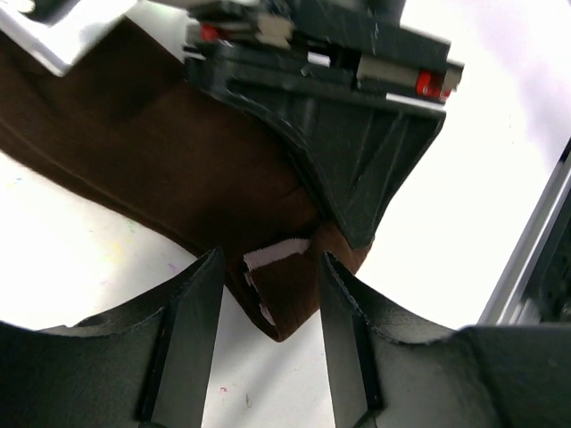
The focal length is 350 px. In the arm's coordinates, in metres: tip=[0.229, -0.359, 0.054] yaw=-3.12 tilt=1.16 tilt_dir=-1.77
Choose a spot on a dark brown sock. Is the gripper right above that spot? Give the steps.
Dark brown sock: at (123, 134)
Going straight down, the gripper lands at: (243, 263)
Offset right in the picture ≈ -0.063 m
Offset up in the picture ≈ 0.058 m
Picture right, in the arm's axes = (cos(yaw), sin(yaw)) = (cos(-3.12), sin(-3.12)) = (-1.000, -0.022)
Picture up, in the arm's axes = (-sin(yaw), cos(yaw)) = (0.022, -1.000)
Move = offset right × picture right + offset up × picture up = -0.063 × (-1.000, -0.022) + 0.058 × (0.022, -1.000) = (0.064, -0.057) m
Target = tip + move = (0.229, -0.359) + (0.064, -0.057) = (0.293, -0.416) m
Length of the move = √(0.064² + (-0.057)²) = 0.086 m
Lined up (within 0.02 m)? 0.086 ≥ 0.02, so no
